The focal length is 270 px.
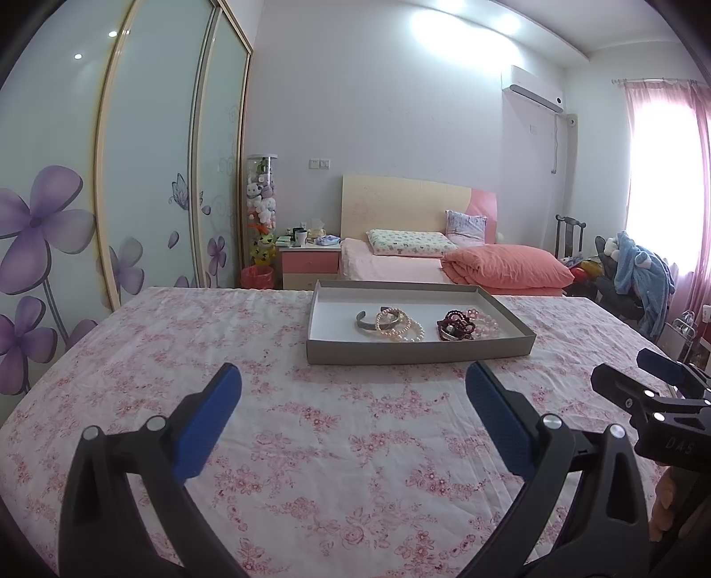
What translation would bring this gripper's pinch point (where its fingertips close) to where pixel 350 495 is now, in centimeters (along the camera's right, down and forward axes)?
(-0.3, 12.2, 3.5)

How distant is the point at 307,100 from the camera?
1.896m

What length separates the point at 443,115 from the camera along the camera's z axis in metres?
2.042

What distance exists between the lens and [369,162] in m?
2.162

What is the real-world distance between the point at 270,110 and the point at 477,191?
2.015 m

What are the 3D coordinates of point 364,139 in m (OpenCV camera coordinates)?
(0.080, -1.281, 2.083)

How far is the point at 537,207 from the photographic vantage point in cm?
244.6

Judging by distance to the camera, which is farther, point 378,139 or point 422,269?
point 378,139

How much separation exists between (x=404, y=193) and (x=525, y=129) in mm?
1644

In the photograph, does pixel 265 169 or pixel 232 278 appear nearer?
pixel 265 169

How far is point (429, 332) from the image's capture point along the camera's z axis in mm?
407

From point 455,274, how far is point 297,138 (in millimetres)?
1673

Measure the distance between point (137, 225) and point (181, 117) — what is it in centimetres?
65.8

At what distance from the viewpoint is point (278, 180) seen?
6.999 feet

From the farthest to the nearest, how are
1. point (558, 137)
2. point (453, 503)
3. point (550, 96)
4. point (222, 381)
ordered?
1. point (558, 137)
2. point (550, 96)
3. point (453, 503)
4. point (222, 381)

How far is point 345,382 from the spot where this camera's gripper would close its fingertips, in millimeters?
179

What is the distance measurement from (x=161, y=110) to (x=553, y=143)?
11.721 feet

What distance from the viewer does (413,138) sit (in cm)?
210.8

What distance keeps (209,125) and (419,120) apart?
5.661 feet

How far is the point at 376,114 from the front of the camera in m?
2.006

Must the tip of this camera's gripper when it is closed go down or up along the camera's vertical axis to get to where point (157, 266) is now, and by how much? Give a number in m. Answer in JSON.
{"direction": "up", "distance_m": 0.142}

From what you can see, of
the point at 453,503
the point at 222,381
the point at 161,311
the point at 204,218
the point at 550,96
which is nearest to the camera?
the point at 222,381

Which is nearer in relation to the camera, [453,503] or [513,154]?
[453,503]

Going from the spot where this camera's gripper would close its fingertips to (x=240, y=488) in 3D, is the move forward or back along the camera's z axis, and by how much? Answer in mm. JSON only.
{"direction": "forward", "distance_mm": 27}

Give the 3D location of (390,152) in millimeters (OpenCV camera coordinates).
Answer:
(313, -1189, 2144)

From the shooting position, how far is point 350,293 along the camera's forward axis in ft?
1.648

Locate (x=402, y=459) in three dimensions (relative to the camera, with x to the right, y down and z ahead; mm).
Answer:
(41, 145, 200)
